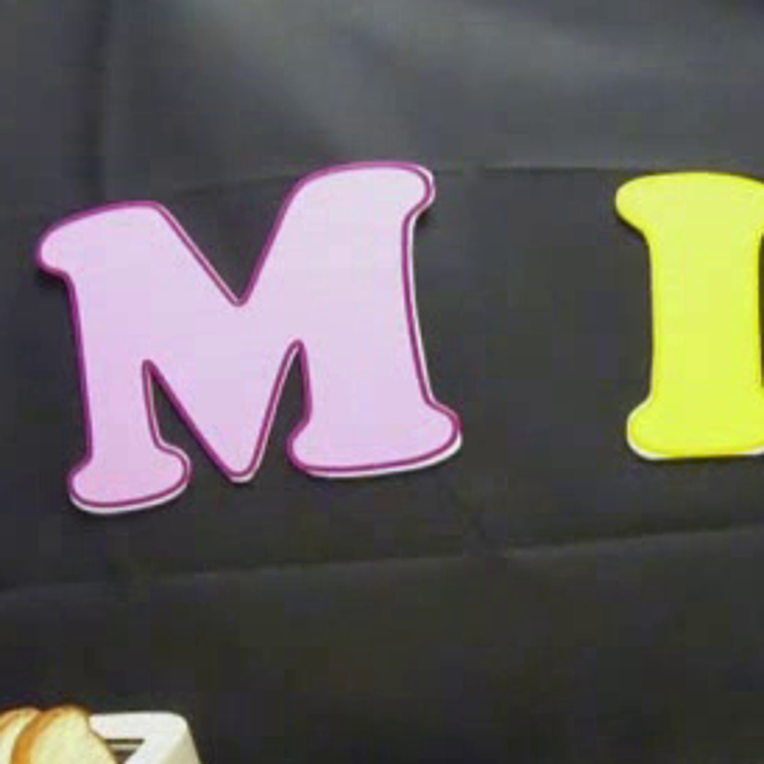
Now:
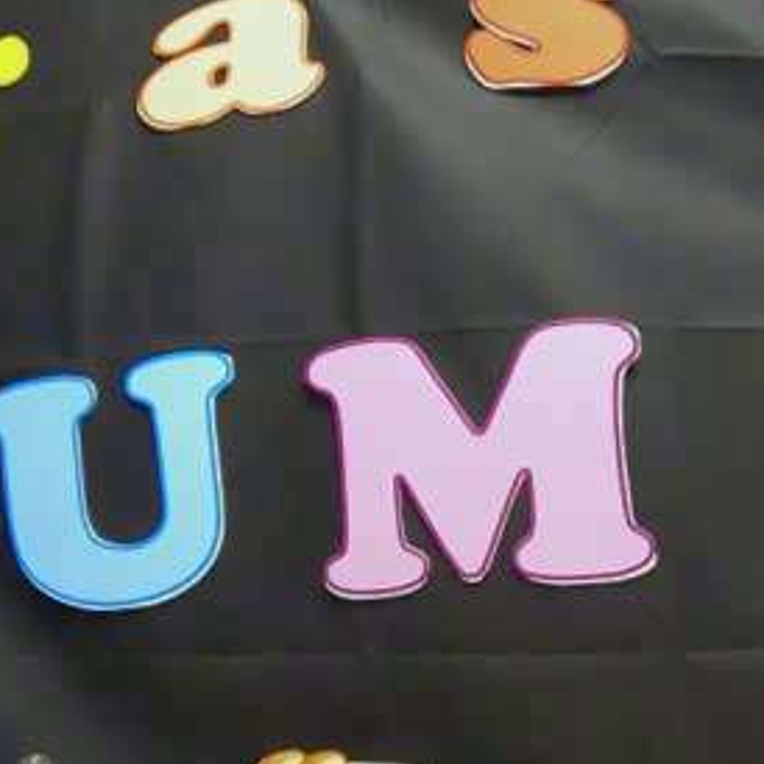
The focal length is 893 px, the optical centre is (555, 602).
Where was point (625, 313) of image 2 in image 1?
[416, 156]
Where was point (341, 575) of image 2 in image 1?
[88, 486]
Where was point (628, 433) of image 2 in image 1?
[421, 292]
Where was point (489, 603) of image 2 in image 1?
[263, 506]
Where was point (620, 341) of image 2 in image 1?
[409, 186]
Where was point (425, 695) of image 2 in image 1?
[193, 624]
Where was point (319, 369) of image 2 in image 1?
[52, 246]
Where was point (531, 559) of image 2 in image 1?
[309, 449]
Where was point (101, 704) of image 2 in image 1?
out of view
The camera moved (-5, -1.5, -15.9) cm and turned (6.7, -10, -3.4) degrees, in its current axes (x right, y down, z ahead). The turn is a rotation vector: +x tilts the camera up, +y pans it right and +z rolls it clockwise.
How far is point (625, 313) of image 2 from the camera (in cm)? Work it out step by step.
In image 1: (416, 156)
Lens distortion: too large to triangulate
Estimated depth ≈ 91.4 cm
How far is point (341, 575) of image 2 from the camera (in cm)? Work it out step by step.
In image 1: (88, 486)
Lens distortion: too large to triangulate
Estimated depth ≈ 94.2 cm
